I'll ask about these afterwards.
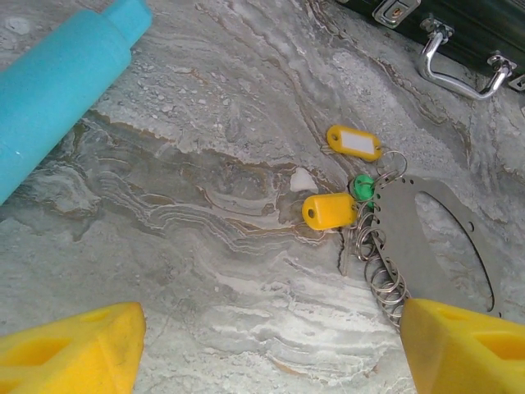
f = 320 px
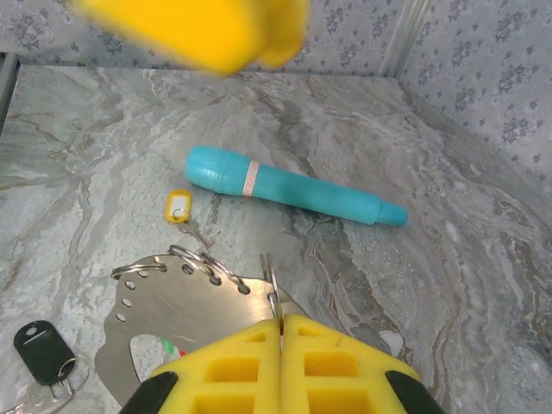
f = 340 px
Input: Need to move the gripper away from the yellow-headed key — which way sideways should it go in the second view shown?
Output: Right
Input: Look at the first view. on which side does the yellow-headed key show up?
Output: Right
